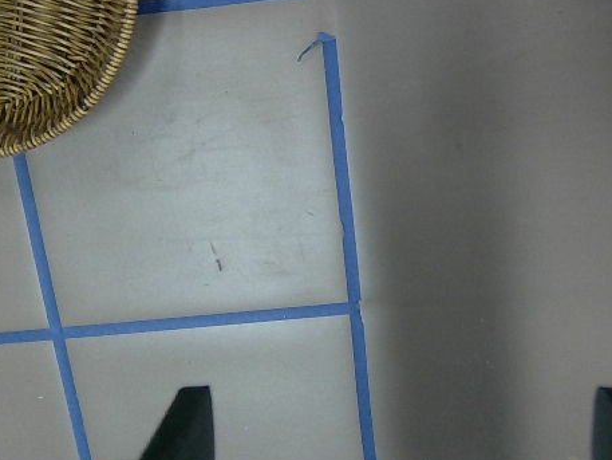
Work out how far the point at (327, 411) is from the camera's viewpoint.
1. 50.7 centimetres 2. 24.1 centimetres
1
What depth would a depth sensor at the camera report for the point at (239, 408)?
1. 24.7 centimetres 2. 51.2 centimetres
2
Roughly how far is the point at (106, 18) from the point at (379, 248) in the actual scene?
1. 25.2 centimetres 2. 7.6 centimetres 3. 13.9 centimetres 4. 45.8 centimetres
1
How far into the scene is the point at (583, 126), counting from the camera?
1. 42.9 centimetres 2. 20.1 centimetres
1
how far away is the point at (482, 14) from the camera in this shot
1. 41.5 centimetres 2. 144.1 centimetres 3. 22.2 centimetres 4. 77.3 centimetres
1
What's the distance from my viewpoint to the point at (379, 248)?
1. 95.4 centimetres 2. 22.8 centimetres 3. 46.6 centimetres
3
Let me know the depth of the point at (106, 18).
1. 62.5 centimetres 2. 42.3 centimetres
2
Distance of the point at (596, 297) from the lens?
1. 93.1 centimetres 2. 22.9 centimetres 3. 11.4 centimetres 4. 46.2 centimetres
4
